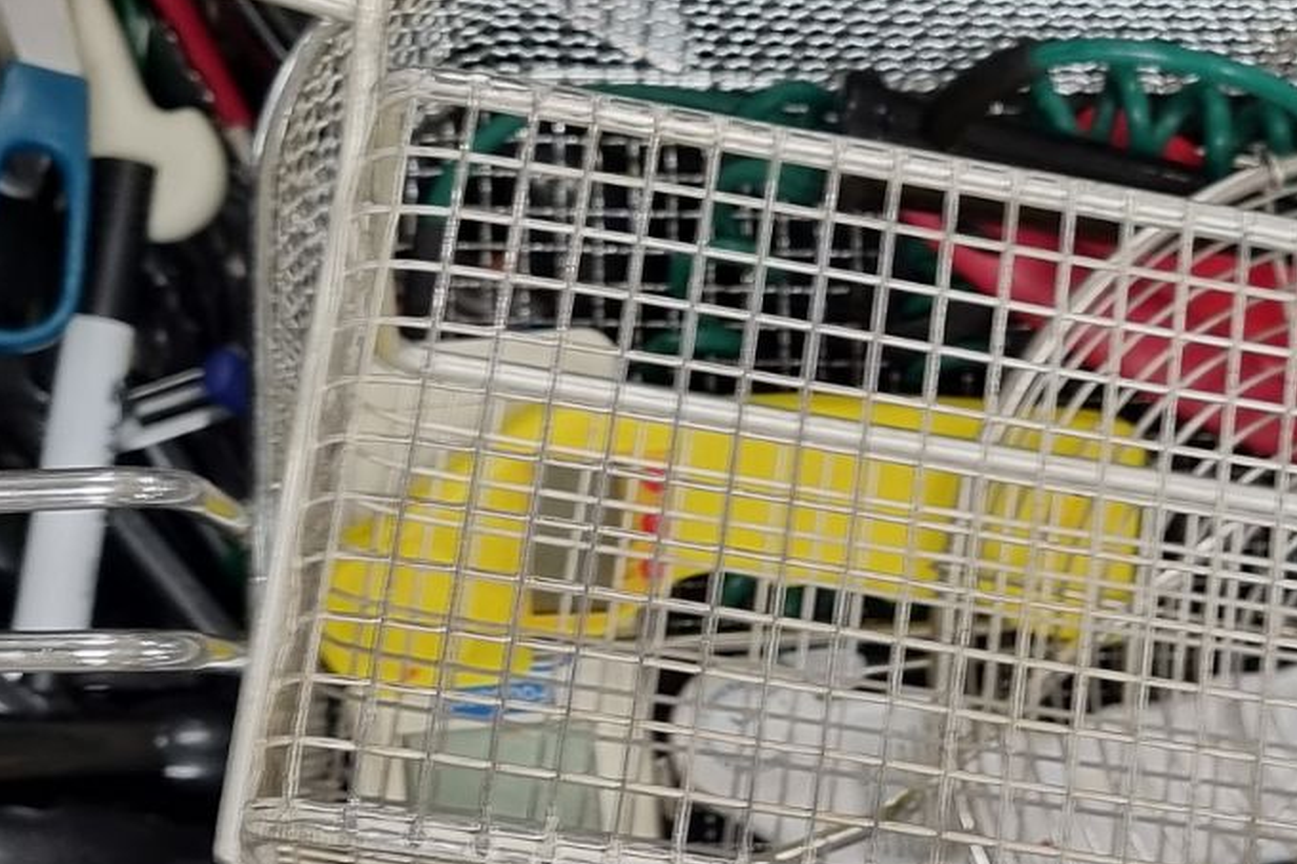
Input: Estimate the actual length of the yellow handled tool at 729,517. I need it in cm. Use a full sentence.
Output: The span of the yellow handled tool at 729,517 along its longest direction is 14.1 centimetres.
